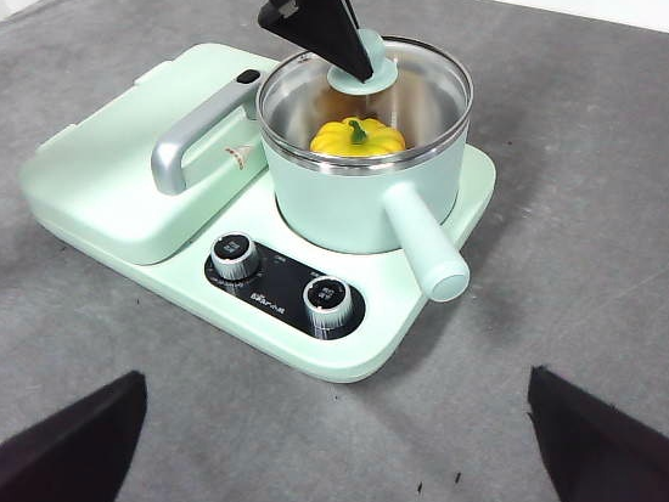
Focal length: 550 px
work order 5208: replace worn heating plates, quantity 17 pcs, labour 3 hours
Compared with the yellow pumpkin at column 358, row 136, is the spot at pixel column 608, row 174 closer to the camera? (yes/no)
No
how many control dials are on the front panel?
two dials
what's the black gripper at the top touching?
it's at the round knob on top of the pot's clear lid.
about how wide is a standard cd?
about 12 cm across
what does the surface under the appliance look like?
it's a mottled grey surface, a bit like concrete.
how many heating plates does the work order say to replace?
the work order says to replace 17 heating plates.
